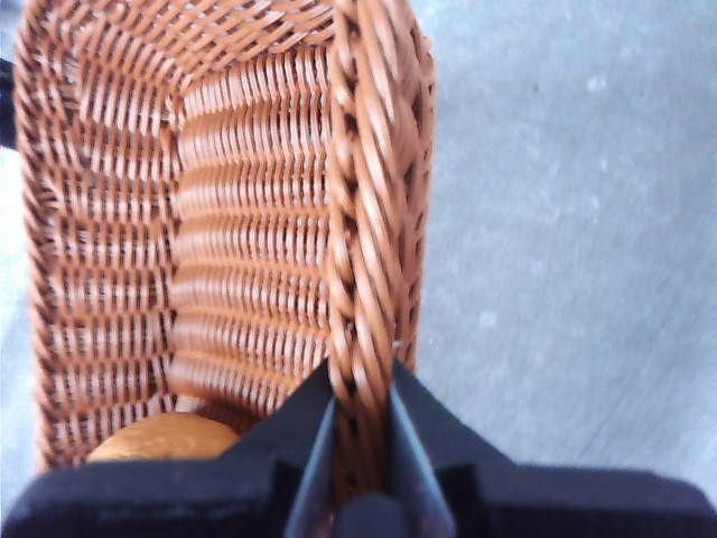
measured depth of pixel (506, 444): 0.310 m
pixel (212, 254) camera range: 0.235 m
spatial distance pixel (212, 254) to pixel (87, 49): 0.105 m
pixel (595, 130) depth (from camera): 0.343 m
